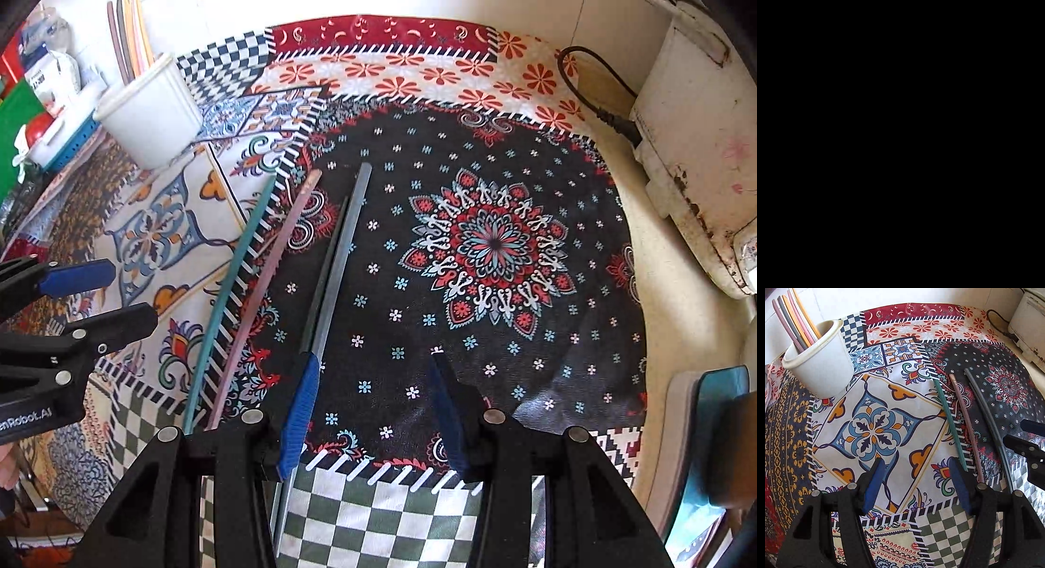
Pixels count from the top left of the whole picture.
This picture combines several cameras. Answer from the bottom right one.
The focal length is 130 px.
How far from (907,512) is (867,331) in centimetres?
33.2

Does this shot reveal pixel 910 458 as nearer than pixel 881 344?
Yes

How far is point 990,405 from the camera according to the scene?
166mm

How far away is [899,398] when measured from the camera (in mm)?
173

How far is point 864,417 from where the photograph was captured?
0.17 m

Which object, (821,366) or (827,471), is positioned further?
(827,471)

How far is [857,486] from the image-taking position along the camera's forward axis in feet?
0.25

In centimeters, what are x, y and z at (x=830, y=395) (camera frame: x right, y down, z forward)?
(-11.3, -4.7, 17.4)

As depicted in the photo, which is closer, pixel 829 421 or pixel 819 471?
pixel 819 471

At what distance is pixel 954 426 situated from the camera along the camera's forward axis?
154 millimetres

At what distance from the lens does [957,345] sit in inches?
8.25

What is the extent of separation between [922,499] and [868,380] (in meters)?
0.17

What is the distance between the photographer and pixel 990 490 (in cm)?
6.3

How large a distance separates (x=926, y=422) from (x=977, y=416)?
0.07 meters

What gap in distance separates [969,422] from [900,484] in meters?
0.11

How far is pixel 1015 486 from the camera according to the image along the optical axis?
0.12m

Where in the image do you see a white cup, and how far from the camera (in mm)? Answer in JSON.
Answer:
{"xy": [820, 359], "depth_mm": 112}

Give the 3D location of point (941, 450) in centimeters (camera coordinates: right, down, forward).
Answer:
(4.3, 2.6, 14.9)
